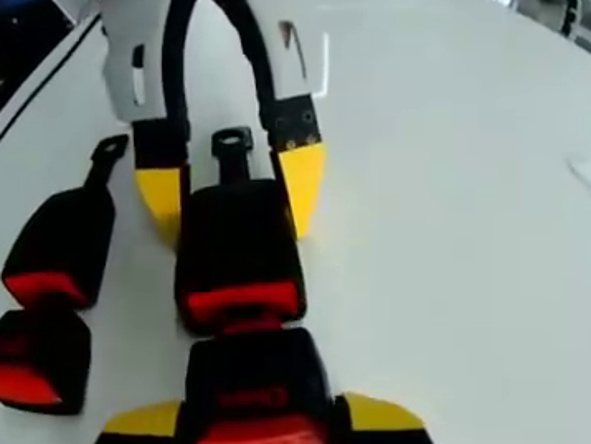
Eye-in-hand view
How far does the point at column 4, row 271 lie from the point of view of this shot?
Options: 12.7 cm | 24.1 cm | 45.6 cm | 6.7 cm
12.7 cm
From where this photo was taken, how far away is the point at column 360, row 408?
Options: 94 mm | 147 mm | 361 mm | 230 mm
94 mm
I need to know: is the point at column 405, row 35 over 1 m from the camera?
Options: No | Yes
No
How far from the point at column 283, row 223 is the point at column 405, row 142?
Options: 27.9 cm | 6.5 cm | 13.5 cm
13.5 cm
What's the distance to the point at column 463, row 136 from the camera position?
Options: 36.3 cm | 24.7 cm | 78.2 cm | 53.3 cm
24.7 cm
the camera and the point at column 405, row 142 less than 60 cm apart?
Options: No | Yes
Yes
